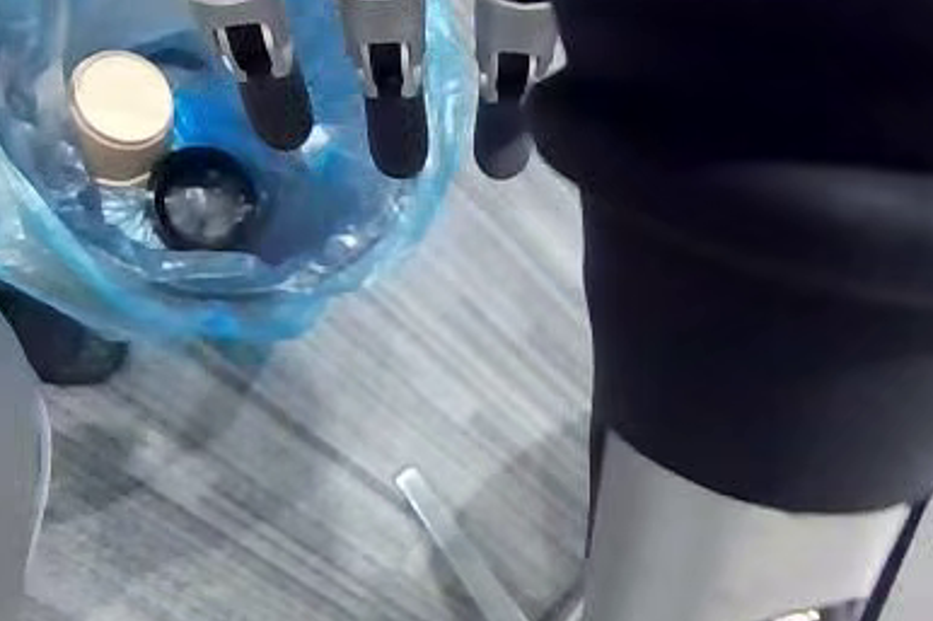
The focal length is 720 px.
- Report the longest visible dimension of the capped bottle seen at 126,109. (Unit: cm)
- It's 8.6 cm long.
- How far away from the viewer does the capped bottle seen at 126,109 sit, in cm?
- It's about 45.4 cm away.
